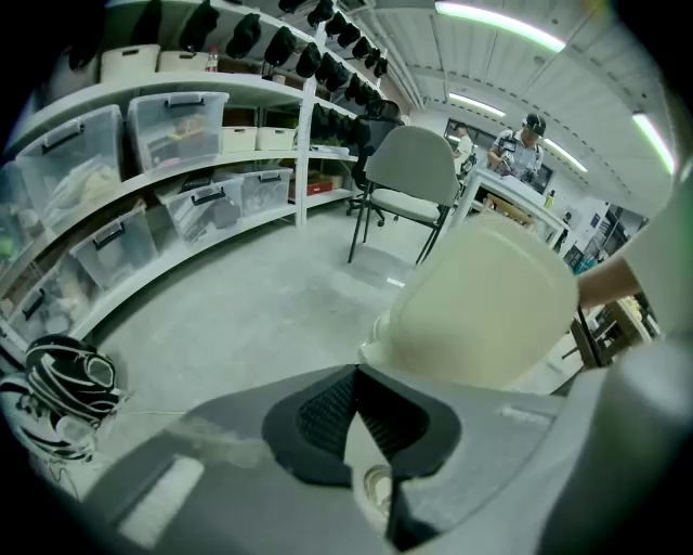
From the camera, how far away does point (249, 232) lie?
3.858 feet

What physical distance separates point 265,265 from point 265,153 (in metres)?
0.705

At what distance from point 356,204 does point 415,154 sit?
4.937ft

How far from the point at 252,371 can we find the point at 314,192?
1605mm

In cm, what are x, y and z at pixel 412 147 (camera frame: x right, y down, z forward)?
(24.2, -52.0, 50.6)

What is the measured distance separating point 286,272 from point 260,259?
223 millimetres

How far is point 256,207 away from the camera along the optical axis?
100.4cm

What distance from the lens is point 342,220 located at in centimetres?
159.7

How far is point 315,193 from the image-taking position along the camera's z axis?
5.072 ft

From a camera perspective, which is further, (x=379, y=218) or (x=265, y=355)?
(x=379, y=218)

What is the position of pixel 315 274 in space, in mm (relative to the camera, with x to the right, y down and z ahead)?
(-198, -42, 943)

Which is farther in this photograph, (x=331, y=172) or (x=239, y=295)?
(x=331, y=172)

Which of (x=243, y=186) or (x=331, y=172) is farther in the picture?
(x=331, y=172)

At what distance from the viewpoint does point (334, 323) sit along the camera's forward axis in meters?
0.724

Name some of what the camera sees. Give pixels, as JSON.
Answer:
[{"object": "raised lid", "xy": [488, 315]}]

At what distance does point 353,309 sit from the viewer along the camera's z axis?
0.801 meters

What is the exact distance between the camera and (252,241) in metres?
1.096

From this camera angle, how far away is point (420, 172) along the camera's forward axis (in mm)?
567
